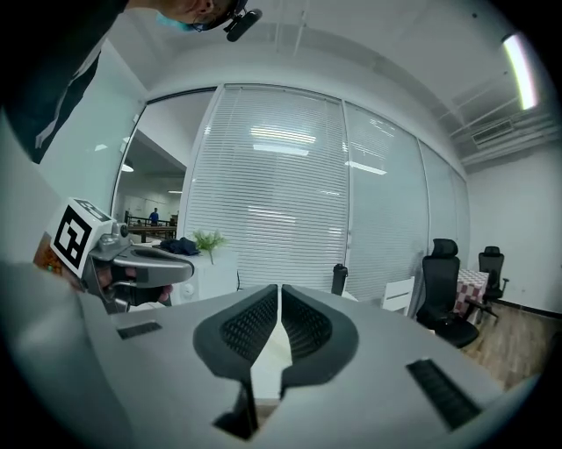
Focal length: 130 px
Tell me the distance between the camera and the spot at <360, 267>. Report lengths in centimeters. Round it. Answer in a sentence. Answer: Relative to the camera, the spot at <360, 267> sits at a depth of 85 cm.
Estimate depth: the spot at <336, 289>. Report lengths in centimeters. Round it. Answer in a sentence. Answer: The camera is separated from the spot at <336, 289> by 71 cm.
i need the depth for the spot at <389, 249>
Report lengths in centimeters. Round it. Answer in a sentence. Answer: Measured from the camera, the spot at <389, 249> is 89 cm away.
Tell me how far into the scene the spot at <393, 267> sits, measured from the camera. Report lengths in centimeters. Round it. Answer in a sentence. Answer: Seen from the camera, the spot at <393, 267> lies at a depth of 89 cm.
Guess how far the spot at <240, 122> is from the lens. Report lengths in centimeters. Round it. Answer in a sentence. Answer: As far as I can tell, the spot at <240, 122> is 83 cm from the camera.
